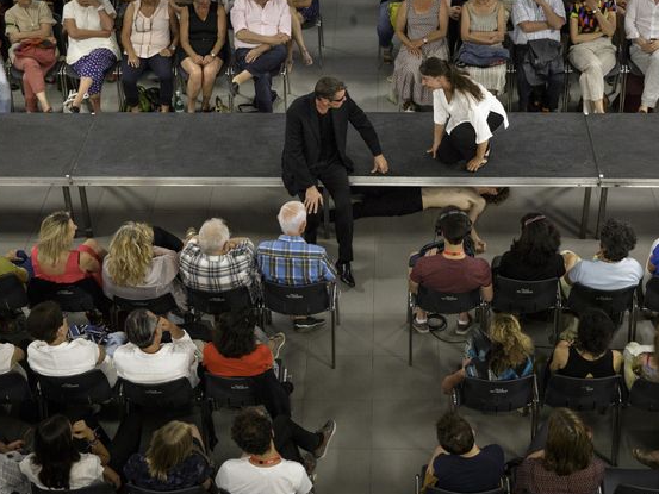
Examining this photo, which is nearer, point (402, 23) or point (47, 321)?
point (47, 321)

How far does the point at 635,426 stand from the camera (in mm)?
6090

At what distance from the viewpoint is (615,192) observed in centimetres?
805

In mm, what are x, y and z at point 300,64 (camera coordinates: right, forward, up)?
(-254, 9766, 1622)

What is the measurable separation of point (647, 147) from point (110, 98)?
4.52 meters

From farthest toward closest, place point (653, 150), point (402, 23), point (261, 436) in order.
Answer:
1. point (402, 23)
2. point (653, 150)
3. point (261, 436)

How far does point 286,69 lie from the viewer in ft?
29.4

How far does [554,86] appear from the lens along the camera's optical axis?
8643 mm

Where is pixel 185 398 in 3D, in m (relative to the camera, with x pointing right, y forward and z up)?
(-0.74, 5.68, -0.78)

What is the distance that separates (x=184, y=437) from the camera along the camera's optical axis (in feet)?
16.0

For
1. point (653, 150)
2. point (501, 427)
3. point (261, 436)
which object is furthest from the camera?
point (653, 150)

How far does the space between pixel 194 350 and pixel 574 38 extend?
4424 millimetres

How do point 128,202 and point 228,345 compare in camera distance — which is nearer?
point 228,345

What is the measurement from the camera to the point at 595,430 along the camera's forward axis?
6083 millimetres

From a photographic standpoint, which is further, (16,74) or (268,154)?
(16,74)

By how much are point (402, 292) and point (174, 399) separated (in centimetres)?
204

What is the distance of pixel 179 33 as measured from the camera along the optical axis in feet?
28.6

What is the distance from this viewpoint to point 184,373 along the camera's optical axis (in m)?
5.62

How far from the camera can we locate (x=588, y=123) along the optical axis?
7678 mm

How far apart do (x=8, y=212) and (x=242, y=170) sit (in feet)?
6.39

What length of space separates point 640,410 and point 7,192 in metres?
4.92

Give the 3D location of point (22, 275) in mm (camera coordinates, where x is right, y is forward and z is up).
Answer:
(-1778, 6401, -165)

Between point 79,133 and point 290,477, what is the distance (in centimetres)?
372
